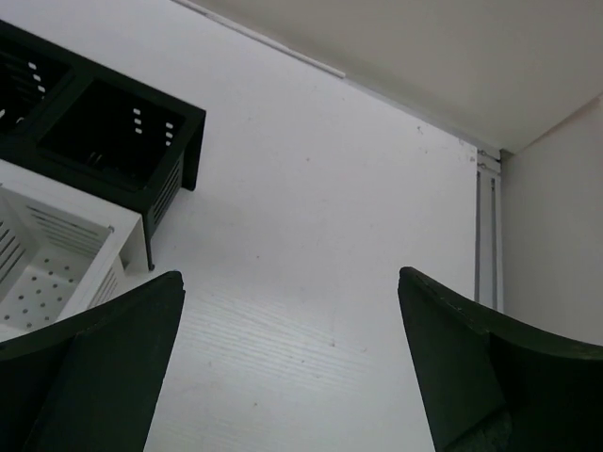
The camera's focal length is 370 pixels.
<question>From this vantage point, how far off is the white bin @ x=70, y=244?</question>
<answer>Approx. 298 mm.</answer>
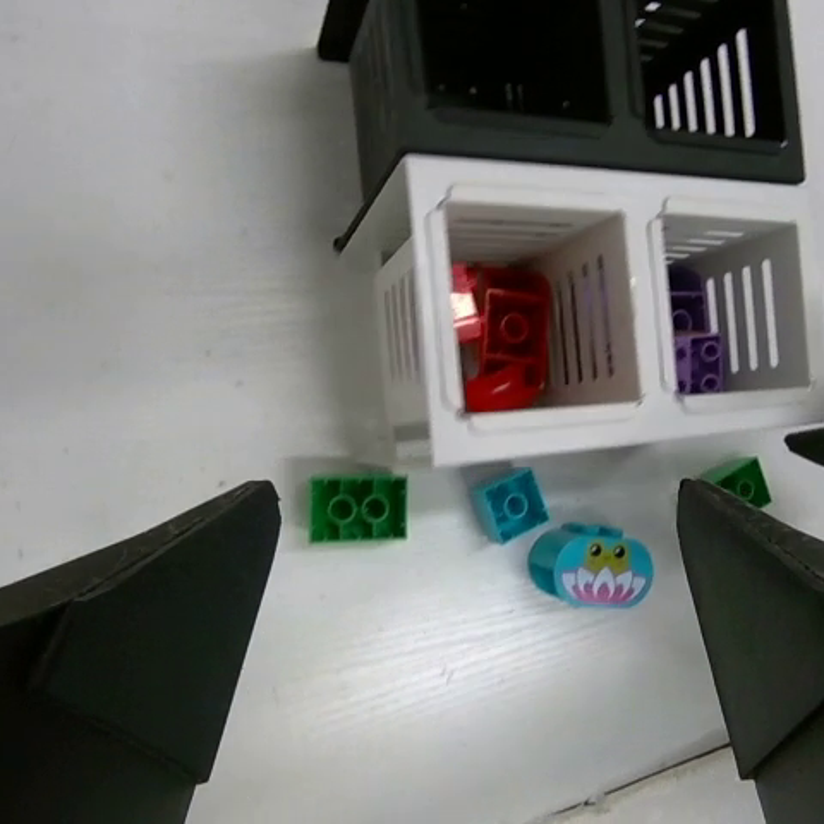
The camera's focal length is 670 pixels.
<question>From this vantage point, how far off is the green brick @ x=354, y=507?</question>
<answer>Approx. 322 mm.</answer>
